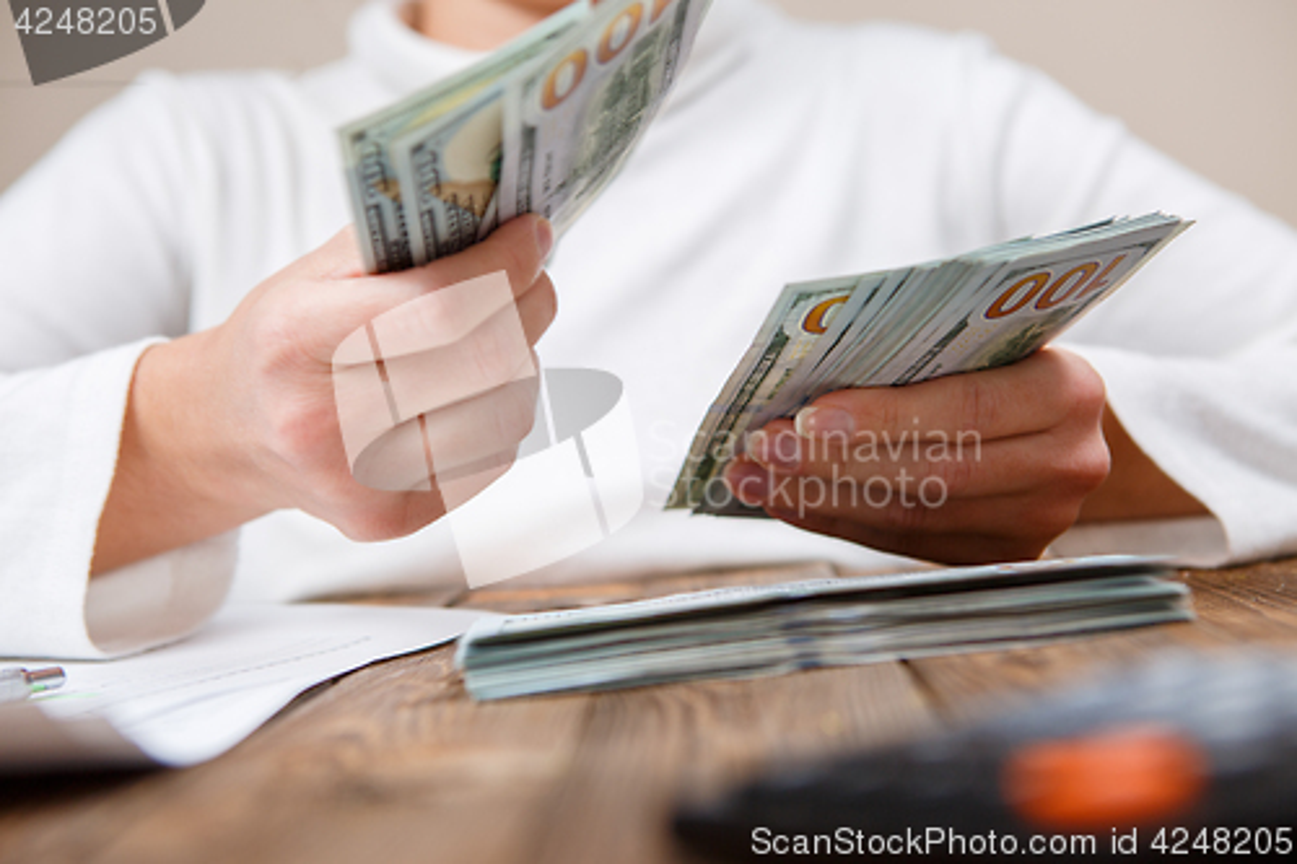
the bundle of cash on table at pixel x=815, y=624 len (m) = 0.15
